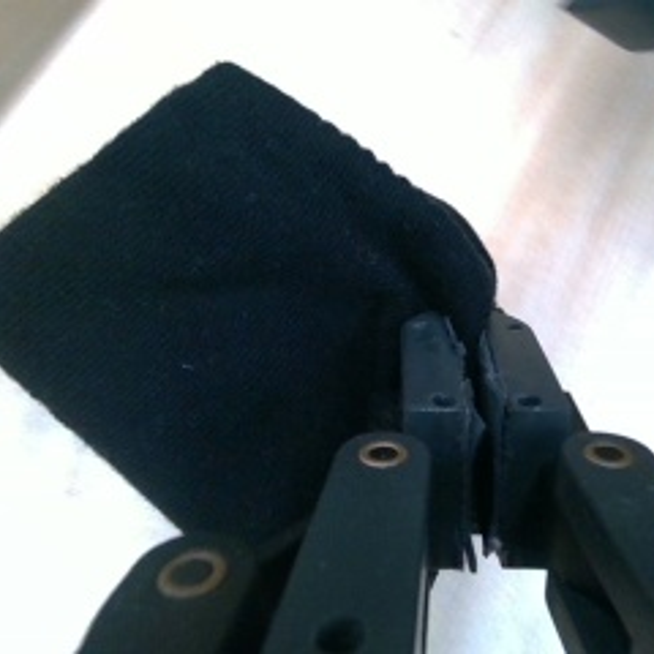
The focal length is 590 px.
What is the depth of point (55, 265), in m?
0.103
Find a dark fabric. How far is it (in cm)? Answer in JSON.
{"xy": [189, 298], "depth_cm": 10.9}
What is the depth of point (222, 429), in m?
0.106
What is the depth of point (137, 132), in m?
0.110
